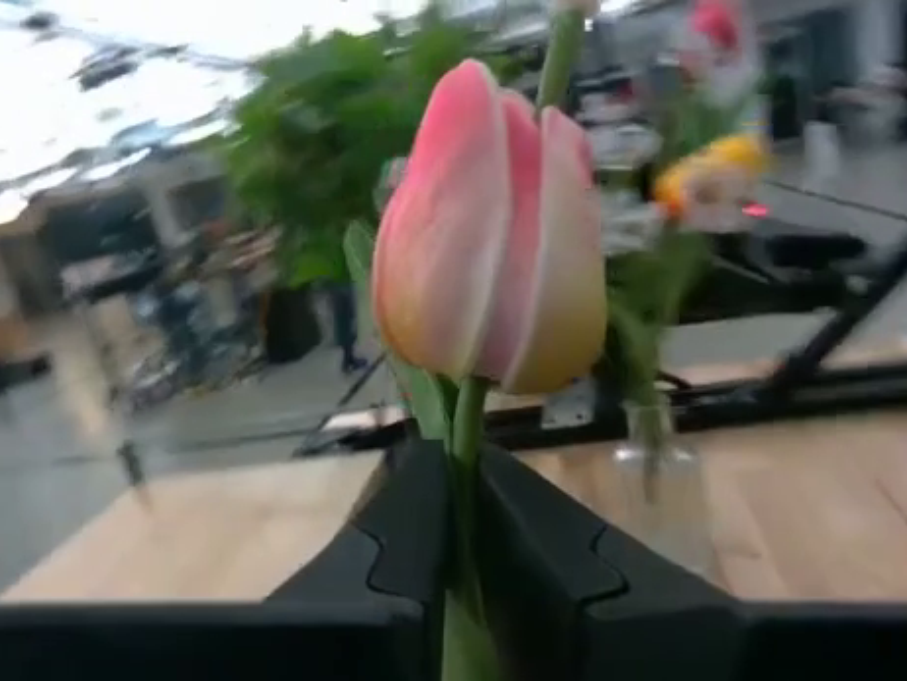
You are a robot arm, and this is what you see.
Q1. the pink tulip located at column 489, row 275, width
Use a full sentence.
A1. The width of the pink tulip located at column 489, row 275 is 0.034 m.

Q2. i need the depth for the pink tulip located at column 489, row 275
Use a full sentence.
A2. The range from the camera to the pink tulip located at column 489, row 275 is 0.092 m.

